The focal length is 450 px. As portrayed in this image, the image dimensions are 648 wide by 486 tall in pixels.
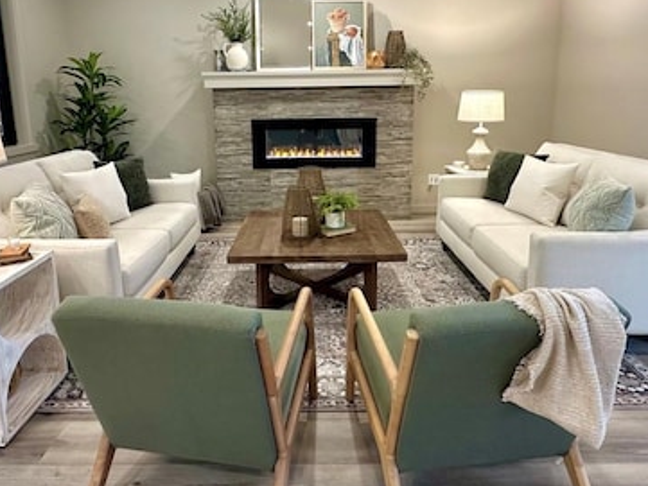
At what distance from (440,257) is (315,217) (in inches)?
52.9

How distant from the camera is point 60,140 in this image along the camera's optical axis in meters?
4.28

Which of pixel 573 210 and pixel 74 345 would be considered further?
pixel 573 210

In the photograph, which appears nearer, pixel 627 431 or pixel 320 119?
pixel 627 431

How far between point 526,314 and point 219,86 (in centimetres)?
380

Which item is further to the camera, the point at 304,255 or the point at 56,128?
the point at 56,128

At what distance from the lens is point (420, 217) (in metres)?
4.76

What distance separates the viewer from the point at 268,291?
2.64 meters

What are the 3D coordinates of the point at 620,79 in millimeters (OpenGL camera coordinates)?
(2411, 1367, -3636)

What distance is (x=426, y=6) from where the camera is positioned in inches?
168

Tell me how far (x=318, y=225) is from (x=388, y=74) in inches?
86.7

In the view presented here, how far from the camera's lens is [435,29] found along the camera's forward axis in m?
4.33

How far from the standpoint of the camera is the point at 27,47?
3.62 metres

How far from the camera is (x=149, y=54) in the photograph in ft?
14.1

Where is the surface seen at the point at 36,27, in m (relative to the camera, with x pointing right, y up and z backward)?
(-2.62, 1.97, -3.71)

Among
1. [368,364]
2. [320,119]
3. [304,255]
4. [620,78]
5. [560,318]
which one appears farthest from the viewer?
[320,119]

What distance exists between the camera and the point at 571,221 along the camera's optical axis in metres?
2.61

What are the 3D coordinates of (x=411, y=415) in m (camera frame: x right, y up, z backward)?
(0.23, -0.44, -1.29)

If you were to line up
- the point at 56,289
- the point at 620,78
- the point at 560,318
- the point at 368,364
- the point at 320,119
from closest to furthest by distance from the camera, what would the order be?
the point at 560,318 → the point at 368,364 → the point at 56,289 → the point at 620,78 → the point at 320,119

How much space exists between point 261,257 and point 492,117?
269 centimetres

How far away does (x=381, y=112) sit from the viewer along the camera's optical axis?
4.39 metres

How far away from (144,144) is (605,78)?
442 centimetres

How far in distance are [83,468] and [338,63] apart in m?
3.73
